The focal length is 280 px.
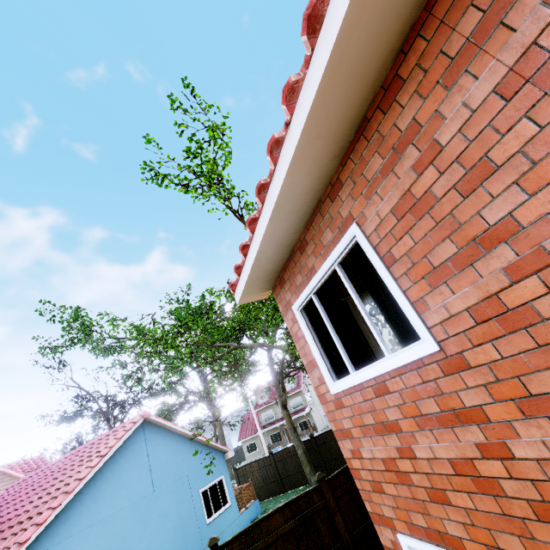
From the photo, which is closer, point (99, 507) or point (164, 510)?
point (99, 507)

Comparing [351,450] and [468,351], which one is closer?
[468,351]

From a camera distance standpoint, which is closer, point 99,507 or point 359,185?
point 359,185

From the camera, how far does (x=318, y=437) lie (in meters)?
18.4

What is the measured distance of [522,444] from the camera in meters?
1.86

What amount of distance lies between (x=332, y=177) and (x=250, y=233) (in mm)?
1301

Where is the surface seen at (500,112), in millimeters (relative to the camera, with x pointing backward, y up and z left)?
(-1635, 968, -1341)

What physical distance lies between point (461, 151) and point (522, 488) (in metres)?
2.37

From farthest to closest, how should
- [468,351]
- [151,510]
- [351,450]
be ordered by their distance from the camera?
1. [151,510]
2. [351,450]
3. [468,351]

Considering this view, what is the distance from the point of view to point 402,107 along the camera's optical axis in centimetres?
217

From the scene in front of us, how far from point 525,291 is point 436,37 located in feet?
5.84

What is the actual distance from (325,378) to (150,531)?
12.6 m

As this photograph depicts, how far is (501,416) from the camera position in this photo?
1951 mm

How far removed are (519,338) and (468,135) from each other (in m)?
1.36

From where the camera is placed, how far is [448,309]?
7.06 ft

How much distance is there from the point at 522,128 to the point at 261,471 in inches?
920

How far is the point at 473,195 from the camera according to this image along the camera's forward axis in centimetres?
185

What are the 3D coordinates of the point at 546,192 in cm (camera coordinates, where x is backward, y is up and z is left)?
(-152, 45, -150)

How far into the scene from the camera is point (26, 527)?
28.0 feet

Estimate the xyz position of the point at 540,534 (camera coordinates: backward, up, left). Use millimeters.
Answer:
(-1868, -1760, -1807)

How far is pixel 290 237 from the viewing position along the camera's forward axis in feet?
12.4

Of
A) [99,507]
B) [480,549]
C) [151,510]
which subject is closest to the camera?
[480,549]

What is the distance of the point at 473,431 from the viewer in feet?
7.06
